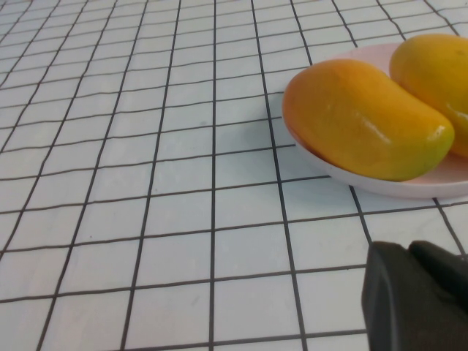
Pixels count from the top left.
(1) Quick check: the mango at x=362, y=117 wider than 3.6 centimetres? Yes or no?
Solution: Yes.
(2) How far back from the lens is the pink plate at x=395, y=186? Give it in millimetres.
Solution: 280 millimetres.
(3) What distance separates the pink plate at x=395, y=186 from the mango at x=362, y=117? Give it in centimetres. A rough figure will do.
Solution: 5 centimetres.
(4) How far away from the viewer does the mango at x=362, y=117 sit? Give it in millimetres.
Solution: 276 millimetres.
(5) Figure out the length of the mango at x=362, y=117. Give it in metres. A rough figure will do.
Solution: 0.12 metres.
